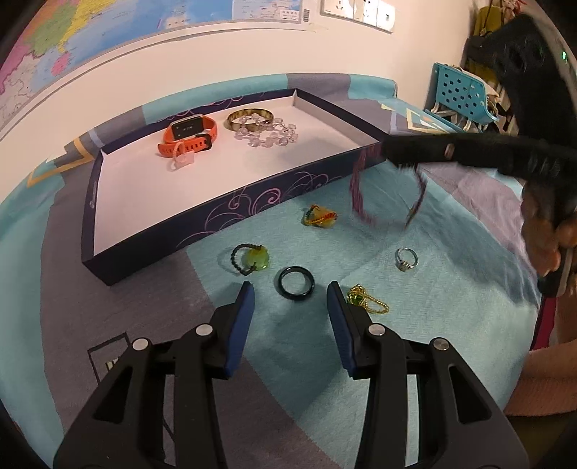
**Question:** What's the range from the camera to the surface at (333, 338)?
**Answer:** Looks like 11.2 centimeters.

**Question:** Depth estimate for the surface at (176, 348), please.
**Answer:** Depth: 6.9 centimeters.

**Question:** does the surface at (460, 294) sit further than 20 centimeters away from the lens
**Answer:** no

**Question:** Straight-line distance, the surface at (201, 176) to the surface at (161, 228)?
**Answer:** Estimated: 8.6 centimeters.

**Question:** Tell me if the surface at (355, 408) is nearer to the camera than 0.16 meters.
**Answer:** yes

